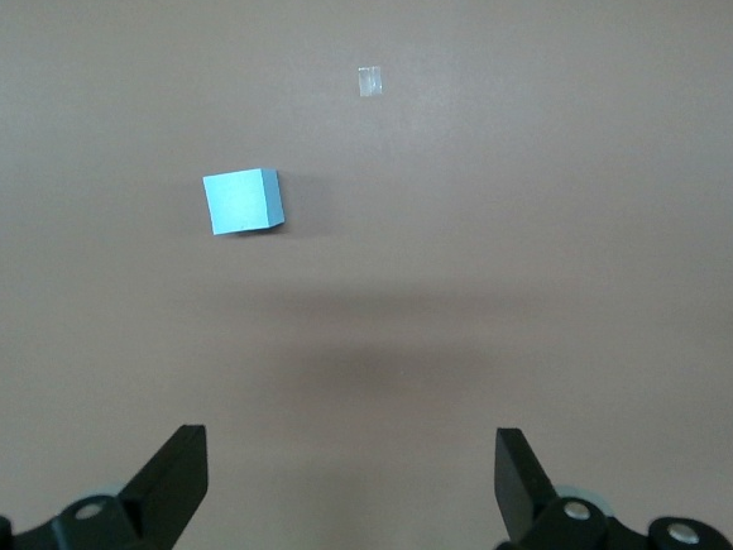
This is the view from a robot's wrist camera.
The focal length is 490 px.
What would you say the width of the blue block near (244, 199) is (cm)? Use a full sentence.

Measured across, the blue block near (244, 199) comes to 7.4 centimetres.

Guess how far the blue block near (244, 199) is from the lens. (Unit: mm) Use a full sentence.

The blue block near (244, 199) appears at a camera distance of 499 millimetres.

